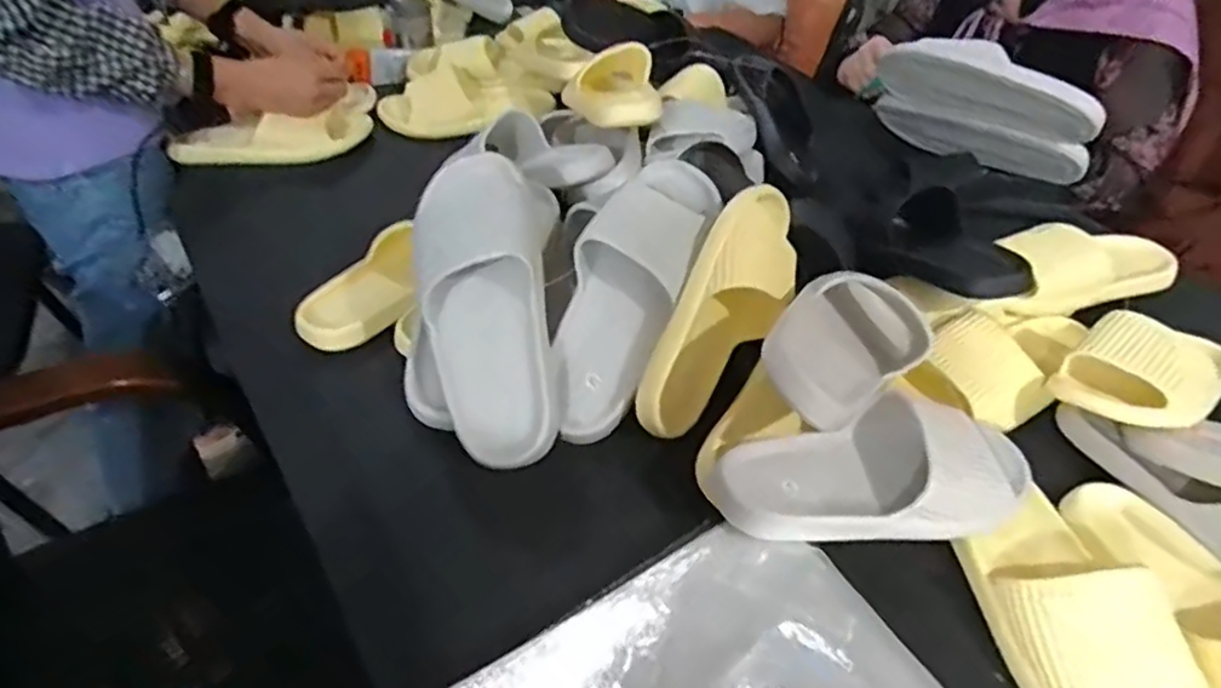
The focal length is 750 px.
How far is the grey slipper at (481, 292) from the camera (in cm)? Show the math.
Edges: (483, 152), (481, 465)
True size parallel to the image plane: about 26.6 cm
Apparent size = sqrt((483 - 481)^2 + (465 - 152)^2) = 313 px
Depth = focal length * true size / apparent size = 750 * 26.6 / 313 = 63.7 cm
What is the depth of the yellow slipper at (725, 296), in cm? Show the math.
Edges: (781, 192), (658, 438)
True size parallel to the image plane: about 24.2 cm
Apparent size = sqrt((781 - 658)^2 + (438 - 192)^2) = 275 px
Depth = focal length * true size / apparent size = 750 * 24.2 / 275 = 66.0 cm
